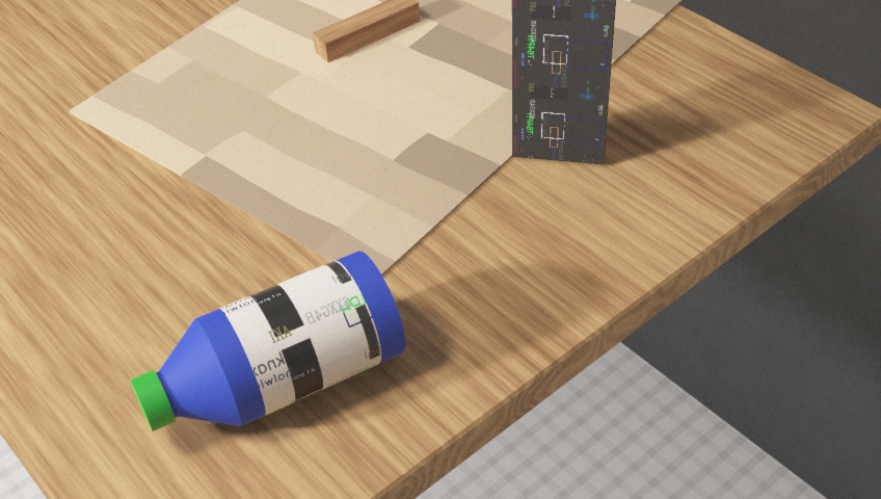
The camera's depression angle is 45 degrees.
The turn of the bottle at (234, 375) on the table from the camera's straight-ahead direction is 64 degrees.
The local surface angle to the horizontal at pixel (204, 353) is 37 degrees.
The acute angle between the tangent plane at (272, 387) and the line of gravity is 13 degrees.
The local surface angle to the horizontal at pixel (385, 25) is 90 degrees.
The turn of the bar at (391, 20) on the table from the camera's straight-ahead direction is 56 degrees.
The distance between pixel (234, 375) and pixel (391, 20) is 380 millimetres.
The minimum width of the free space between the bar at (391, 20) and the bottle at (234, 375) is 246 millimetres.
